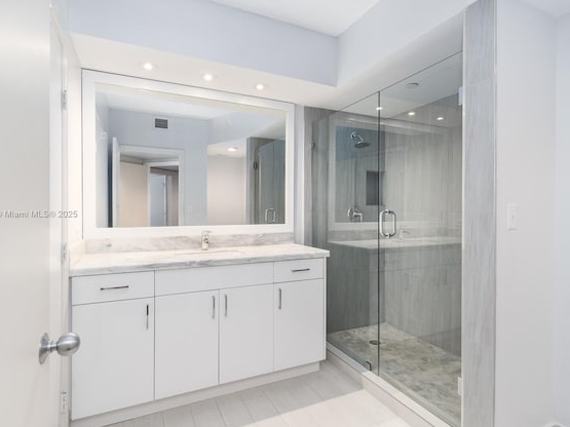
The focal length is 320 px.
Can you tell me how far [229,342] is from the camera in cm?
207

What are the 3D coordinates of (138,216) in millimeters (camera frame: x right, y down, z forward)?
(-1128, 21, 2373)

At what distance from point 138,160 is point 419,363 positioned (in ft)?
8.58

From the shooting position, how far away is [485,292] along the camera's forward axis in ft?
4.99

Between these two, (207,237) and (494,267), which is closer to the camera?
(494,267)

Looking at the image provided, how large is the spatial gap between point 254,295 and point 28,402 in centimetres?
164

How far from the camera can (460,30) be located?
1.71 meters

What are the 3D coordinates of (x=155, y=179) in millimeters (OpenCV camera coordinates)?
(-1036, -273, 2477)

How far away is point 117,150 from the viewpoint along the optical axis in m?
2.33

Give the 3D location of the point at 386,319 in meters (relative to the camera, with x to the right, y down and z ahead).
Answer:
(0.85, 0.90, 2.69)

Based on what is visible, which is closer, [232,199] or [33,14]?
[33,14]

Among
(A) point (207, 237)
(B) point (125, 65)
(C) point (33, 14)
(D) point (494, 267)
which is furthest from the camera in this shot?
(A) point (207, 237)

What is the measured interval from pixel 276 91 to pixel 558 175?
1921 mm

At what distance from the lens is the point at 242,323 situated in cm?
212

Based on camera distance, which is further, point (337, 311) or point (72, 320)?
point (337, 311)

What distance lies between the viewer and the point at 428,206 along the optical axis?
2.33 m

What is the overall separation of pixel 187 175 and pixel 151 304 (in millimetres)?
1141

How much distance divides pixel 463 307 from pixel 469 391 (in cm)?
41

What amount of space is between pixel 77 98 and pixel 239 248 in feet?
5.14

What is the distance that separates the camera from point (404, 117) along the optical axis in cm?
243

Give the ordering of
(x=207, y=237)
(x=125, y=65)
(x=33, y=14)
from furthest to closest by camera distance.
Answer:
(x=207, y=237), (x=125, y=65), (x=33, y=14)

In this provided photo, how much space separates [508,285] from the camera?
5.03 feet

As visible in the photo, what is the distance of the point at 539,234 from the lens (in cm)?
166
